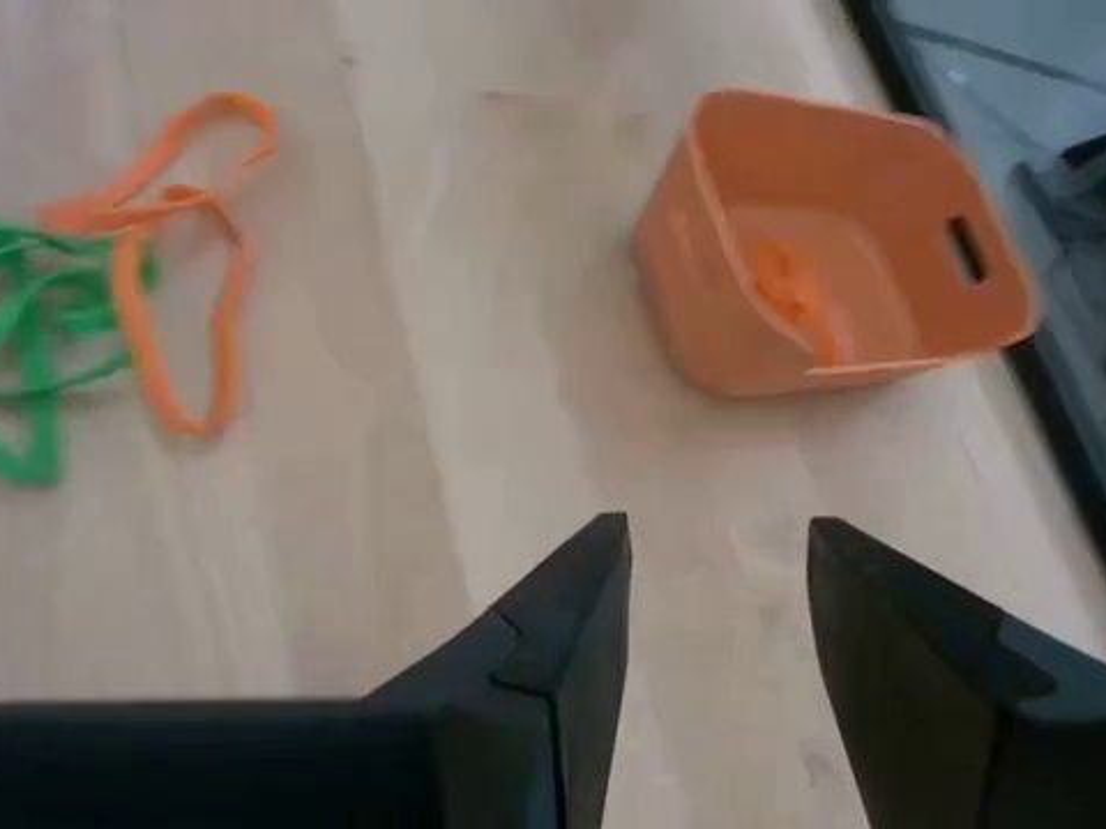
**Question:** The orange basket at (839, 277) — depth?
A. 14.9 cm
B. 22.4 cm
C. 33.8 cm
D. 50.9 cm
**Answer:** C.

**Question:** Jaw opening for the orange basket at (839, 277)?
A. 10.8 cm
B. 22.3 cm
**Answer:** A.

